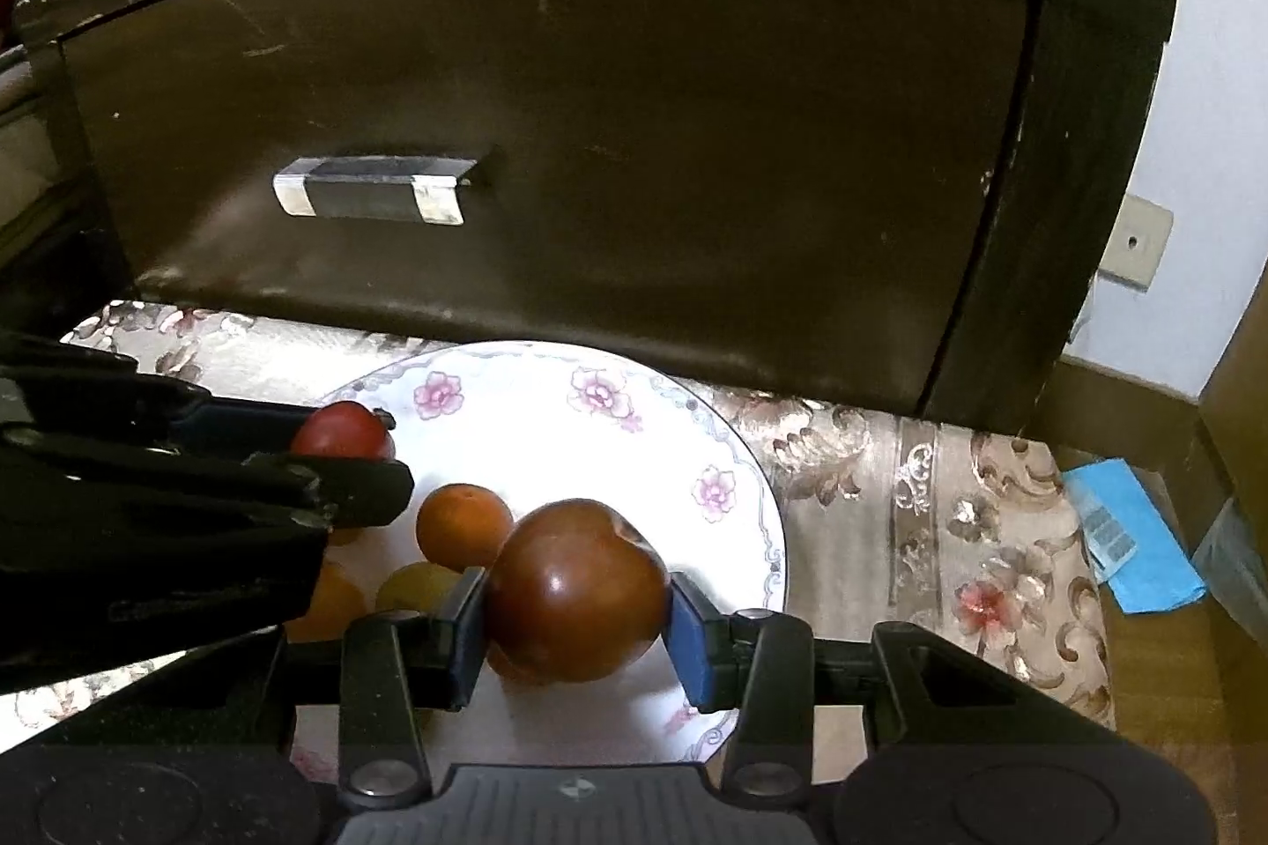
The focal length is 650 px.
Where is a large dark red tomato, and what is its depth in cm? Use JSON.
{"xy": [575, 592], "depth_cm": 11.7}
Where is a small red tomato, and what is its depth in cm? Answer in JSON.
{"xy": [340, 429], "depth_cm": 17.0}
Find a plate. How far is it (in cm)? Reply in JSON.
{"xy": [531, 421], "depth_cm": 24.1}
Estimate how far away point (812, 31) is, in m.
0.160
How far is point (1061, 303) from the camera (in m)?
0.182
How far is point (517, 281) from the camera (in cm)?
26.0
